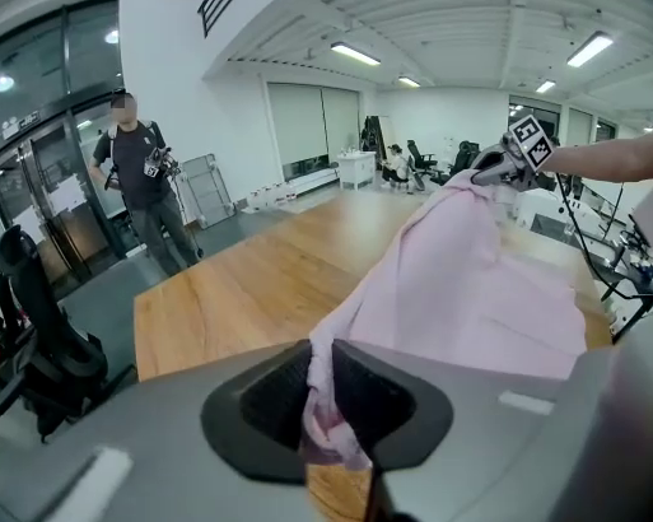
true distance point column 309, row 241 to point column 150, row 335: 0.47 m.
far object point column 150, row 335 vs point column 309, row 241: Point column 309, row 241.
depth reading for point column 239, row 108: 2.58 m.
